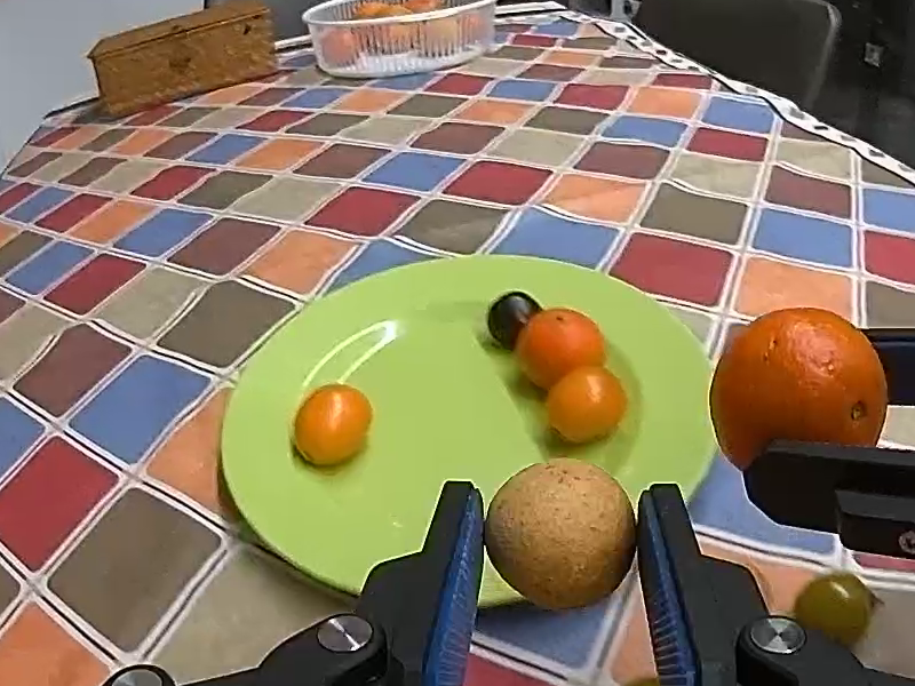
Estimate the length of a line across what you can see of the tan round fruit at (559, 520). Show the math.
Real size ~ 2.7 cm
Edge pixels: (559, 459), (559, 608)
Size in pixels = 608 - 459 = 149 px
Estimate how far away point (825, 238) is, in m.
0.46
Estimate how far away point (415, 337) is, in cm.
35.8
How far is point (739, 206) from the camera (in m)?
0.49
